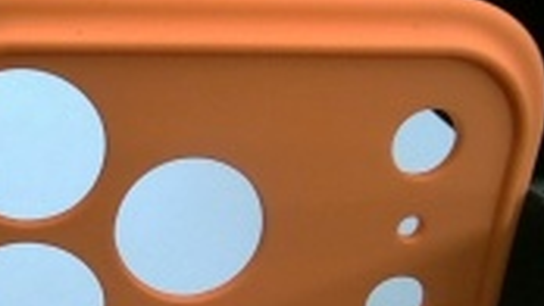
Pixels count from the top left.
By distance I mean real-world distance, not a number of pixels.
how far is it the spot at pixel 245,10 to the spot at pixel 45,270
0.316 metres
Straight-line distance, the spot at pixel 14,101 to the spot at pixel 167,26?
0.390 metres
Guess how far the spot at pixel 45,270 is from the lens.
0.351 metres
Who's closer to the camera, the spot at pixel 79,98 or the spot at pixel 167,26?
The spot at pixel 167,26
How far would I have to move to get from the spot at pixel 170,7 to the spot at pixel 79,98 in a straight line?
0.407 metres
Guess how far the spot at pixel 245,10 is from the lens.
0.069 metres
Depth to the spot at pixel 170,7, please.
0.067 metres
